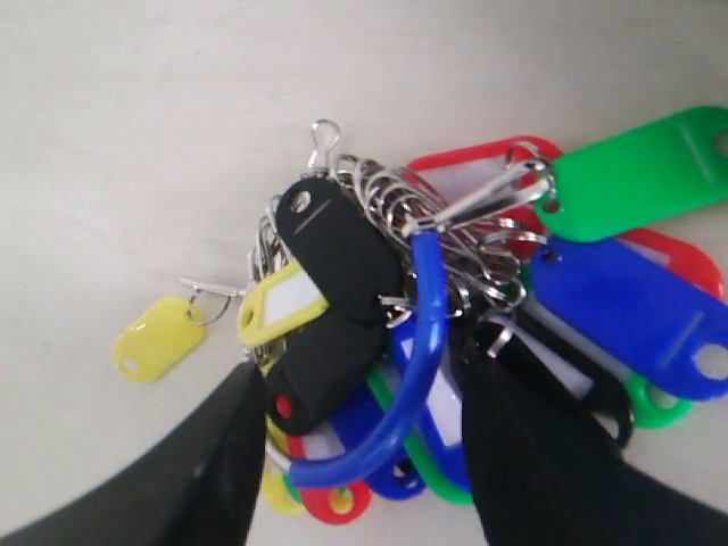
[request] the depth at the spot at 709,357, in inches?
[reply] Approximately 4.7 inches.
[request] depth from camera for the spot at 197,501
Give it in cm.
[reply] I'd estimate 7.1 centimeters.
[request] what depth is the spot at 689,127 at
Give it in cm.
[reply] It's roughly 12.7 centimeters from the lens.
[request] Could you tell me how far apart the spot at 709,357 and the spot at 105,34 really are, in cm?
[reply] It comes to 31.3 centimeters.
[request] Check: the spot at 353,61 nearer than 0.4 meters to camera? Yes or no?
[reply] Yes.
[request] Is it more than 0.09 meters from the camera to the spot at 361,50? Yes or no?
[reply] Yes.
